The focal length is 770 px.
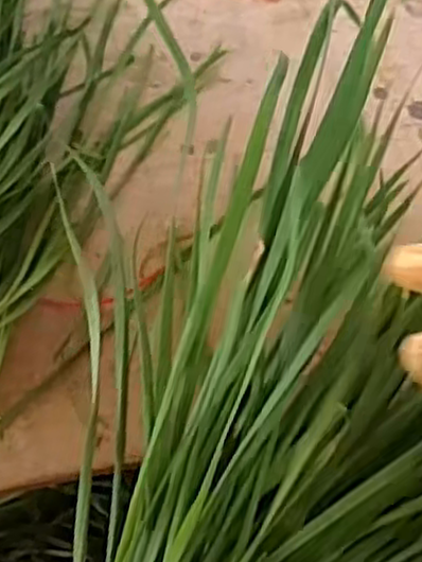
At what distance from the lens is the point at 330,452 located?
1.130ft

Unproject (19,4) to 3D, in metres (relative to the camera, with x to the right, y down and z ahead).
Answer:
(-0.152, -0.219, 0.623)

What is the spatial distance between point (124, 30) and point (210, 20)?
69 millimetres

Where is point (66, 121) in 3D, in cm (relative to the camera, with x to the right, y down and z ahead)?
(-10.6, -11.6, 57.0)

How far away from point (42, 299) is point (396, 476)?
0.820 ft

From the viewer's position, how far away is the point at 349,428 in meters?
0.34

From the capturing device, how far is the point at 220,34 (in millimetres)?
619

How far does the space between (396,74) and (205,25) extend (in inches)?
6.12

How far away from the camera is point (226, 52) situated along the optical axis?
1.996 ft

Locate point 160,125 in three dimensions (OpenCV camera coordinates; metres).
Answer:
(-0.037, -0.113, 0.571)

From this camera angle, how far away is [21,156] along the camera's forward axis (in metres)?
0.50

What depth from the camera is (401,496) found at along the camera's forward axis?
1.141 ft

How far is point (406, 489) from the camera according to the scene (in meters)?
0.35

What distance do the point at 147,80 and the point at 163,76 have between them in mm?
12

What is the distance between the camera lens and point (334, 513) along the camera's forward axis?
1.132ft

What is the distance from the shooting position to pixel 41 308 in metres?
0.49
